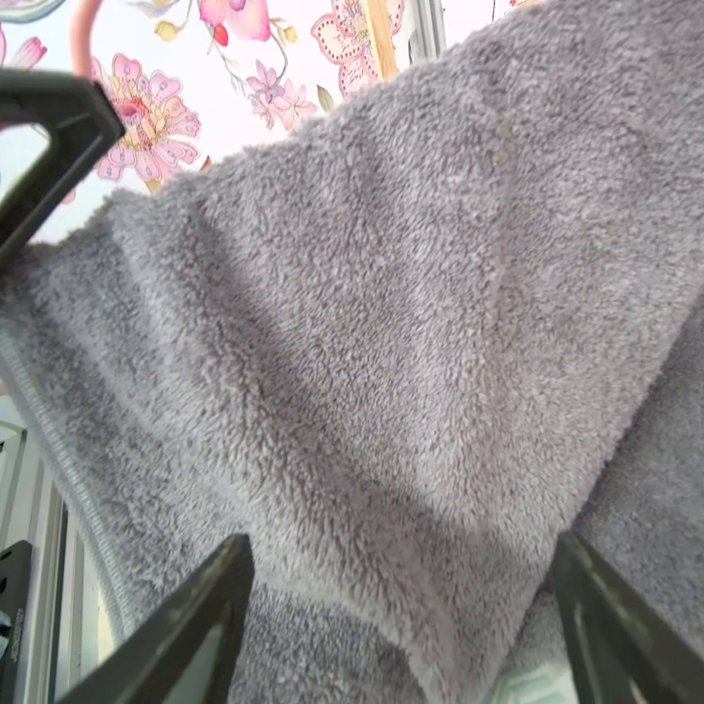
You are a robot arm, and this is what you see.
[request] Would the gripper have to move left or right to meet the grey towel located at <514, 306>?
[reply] right
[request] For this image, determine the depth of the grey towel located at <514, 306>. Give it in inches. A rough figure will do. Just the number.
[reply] 5
